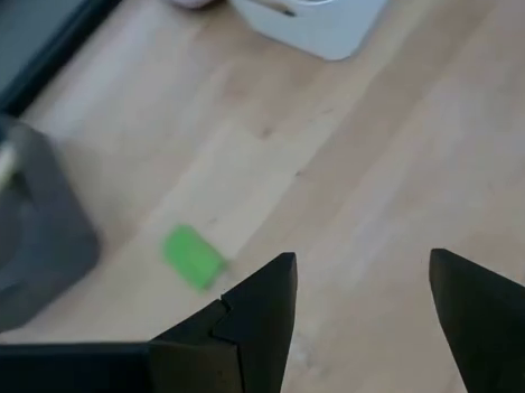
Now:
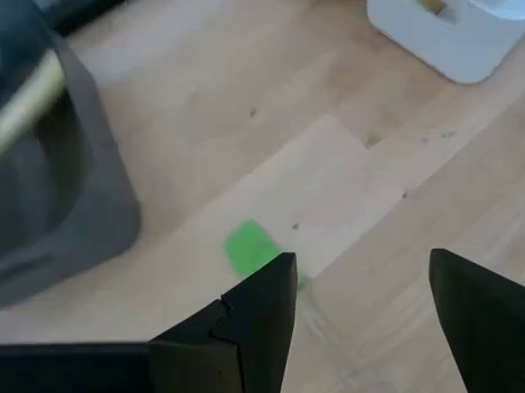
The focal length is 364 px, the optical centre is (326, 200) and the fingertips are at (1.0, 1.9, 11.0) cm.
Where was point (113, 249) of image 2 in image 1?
[79, 271]
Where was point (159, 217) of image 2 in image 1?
[112, 238]
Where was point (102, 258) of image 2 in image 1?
[71, 281]
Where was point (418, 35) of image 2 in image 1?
[286, 30]
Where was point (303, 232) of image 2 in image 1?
[220, 224]
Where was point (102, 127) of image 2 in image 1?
[57, 177]
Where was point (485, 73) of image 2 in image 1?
[353, 46]
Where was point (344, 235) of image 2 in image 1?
[251, 220]
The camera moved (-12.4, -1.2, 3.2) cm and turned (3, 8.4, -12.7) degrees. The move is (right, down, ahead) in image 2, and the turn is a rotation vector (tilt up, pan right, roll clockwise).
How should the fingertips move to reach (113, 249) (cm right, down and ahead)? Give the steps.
Same point in image 1: (79, 271)
Lens distortion: small
Corrected for the turn = (79, 271) rotated by (-3, -8.4, 12.7) degrees = (-24, 231)
Disparity in x = -24 - 113 = -137 px
Pixels from centre = -24 - 326 = -350 px
Depth = (focal length * move right - pixels from centre * move ahead) / disparity = (364 * (-12.4) - (-350) * 3.2) / (-137) = (-4513.6 - (-1120)) / (-137) = -3393.6 / (-137) = 24.8 cm
Right of the camera = (x - centre x) * depth / focal length = (113 - 326) * 24.8 / 364 = -14.5 cm
Down from the camera = (y - centre y) * depth / focal length = (249 - 200) * 24.8 / 364 = 3.3 cm
From the fingertips = (right, down, depth) - fingertips = (-14.5, 3.3, 24.8) - (1.0, 1.9, 11.0) = (-15.5, 1.4, 13.8) cm
Between the fingers? no
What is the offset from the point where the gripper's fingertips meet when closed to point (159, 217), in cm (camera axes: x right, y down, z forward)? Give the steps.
Same point in image 1: (112, 238)
Lens distortion: small
Corrected for the turn = (112, 238) rotated by (-3, -8.4, 12.7) degrees = (26, 203)
Disparity in x = 26 - 159 = -133 px
Pixels from centre = 26 - 326 = -300 px
Depth = (focal length * move right - pixels from centre * move ahead) / disparity = (364 * (-12.4) - (-300) * 3.2) / (-133) = (-4513.6 - (-960)) / (-133) = -3553.6 / (-133) = 26.7 cm
Right of the camera = (x - centre x) * depth / focal length = (159 - 326) * 26.7 / 364 = -12.2 cm
Down from the camera = (y - centre y) * depth / focal length = (217 - 200) * 26.7 / 364 = 1.2 cm
From the fingertips = (right, down, depth) - fingertips = (-12.2, 1.2, 26.7) - (1.0, 1.9, 11.0) = (-13.2, -0.7, 15.7) cm
Between the fingers? no
